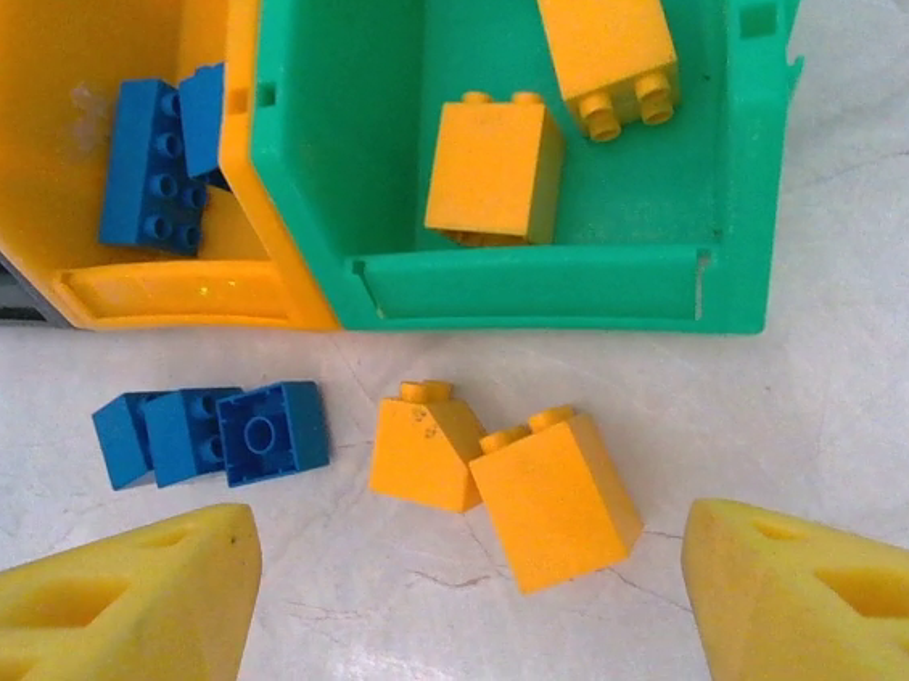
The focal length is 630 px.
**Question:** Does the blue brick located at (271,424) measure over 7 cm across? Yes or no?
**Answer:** No.

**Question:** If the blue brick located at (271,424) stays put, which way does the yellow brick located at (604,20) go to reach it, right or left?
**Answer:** left

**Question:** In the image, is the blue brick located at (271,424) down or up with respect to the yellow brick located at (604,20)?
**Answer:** down

